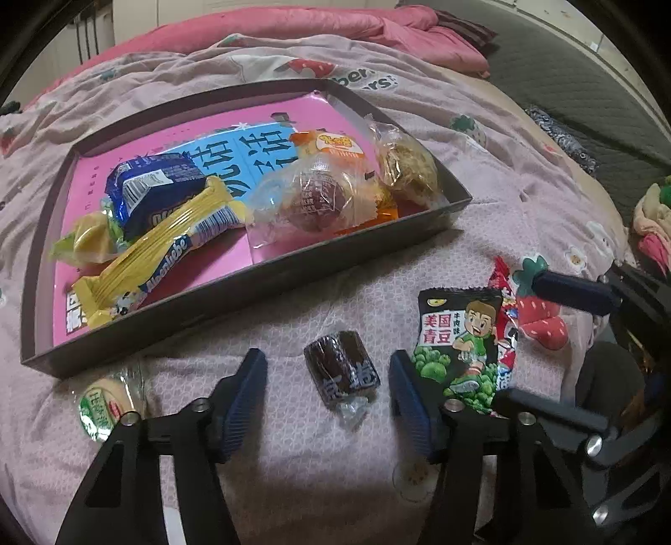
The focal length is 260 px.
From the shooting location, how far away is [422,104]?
256 mm

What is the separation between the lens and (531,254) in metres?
0.147

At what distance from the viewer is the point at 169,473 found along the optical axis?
0.263 feet

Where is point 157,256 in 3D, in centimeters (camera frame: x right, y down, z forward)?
(-8.4, -1.5, 10.5)

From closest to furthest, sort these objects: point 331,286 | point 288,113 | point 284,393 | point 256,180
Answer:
point 284,393
point 331,286
point 256,180
point 288,113

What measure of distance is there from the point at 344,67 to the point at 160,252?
1.124 ft

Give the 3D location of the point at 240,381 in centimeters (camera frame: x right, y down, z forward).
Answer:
(-3.4, 3.5, 8.9)

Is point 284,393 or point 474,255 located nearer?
point 284,393

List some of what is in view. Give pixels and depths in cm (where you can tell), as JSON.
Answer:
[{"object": "dark candy", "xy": [342, 371], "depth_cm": 10.6}, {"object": "tray", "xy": [252, 289], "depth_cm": 11.6}, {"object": "bed", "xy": [482, 168], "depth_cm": 23.4}, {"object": "round green snack", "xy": [105, 405]}]

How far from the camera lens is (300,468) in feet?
0.313

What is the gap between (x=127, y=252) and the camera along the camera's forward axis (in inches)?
3.91

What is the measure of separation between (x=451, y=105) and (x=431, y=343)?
0.347 m

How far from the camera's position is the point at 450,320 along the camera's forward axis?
12.4 cm

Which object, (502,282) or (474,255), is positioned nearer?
(502,282)

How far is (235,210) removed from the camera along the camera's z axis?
138 millimetres

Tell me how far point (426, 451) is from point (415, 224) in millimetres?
120

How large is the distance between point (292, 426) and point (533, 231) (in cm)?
24.6

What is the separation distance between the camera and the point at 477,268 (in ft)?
0.540
